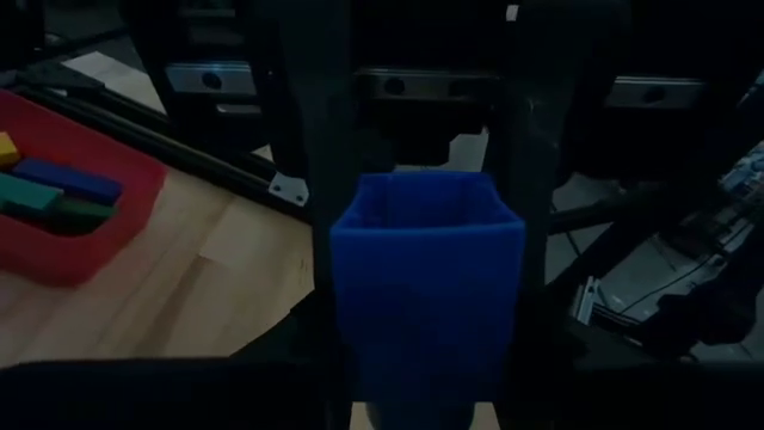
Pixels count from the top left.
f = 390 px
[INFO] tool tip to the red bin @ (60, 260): 32.0 cm
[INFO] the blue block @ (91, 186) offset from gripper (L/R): left: 28.2 cm
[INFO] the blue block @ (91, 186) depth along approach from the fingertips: 24.4 cm
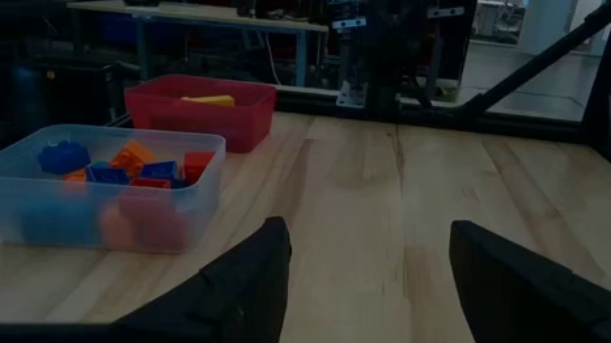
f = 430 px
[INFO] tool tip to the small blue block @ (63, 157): 41.4 cm
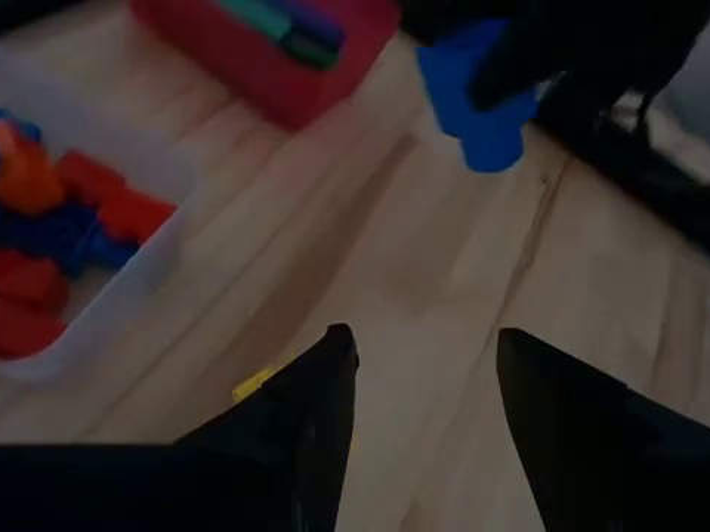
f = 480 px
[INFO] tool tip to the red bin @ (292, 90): 28.2 cm
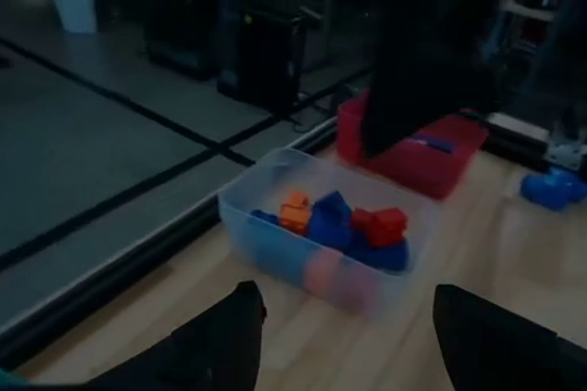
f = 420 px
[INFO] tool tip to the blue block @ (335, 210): 29.8 cm
